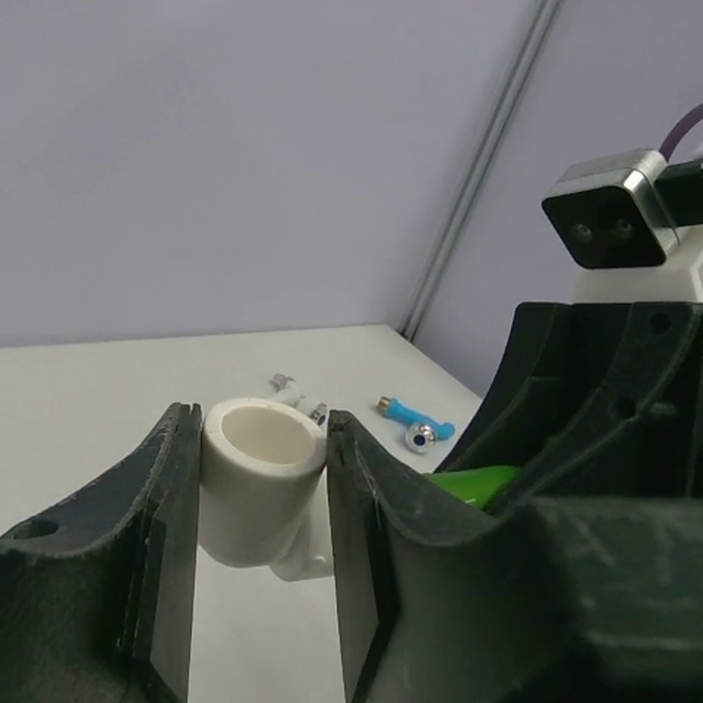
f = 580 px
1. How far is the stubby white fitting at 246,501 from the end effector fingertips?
approximately 2.3 cm
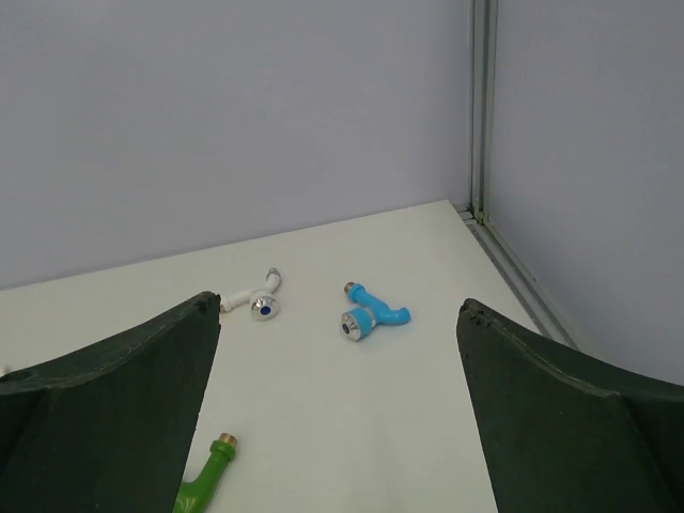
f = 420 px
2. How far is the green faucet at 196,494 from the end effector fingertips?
approximately 35.4 cm
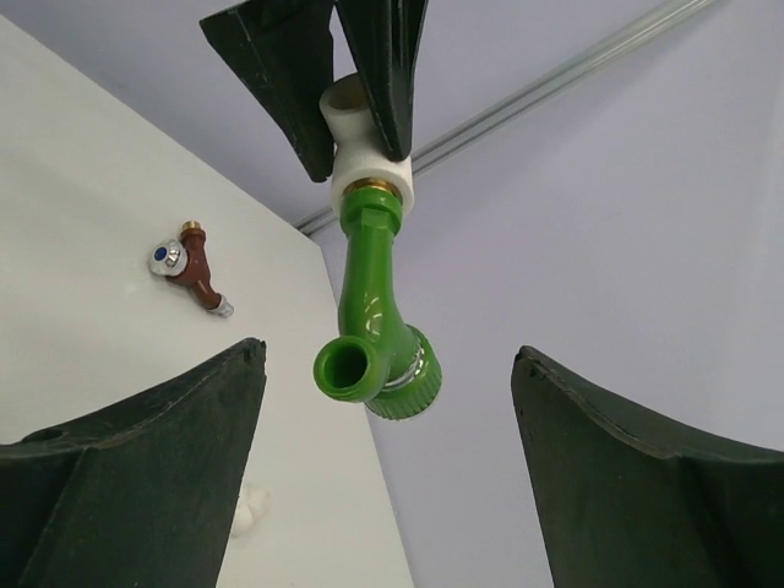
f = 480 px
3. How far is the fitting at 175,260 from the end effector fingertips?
approximately 38.7 cm
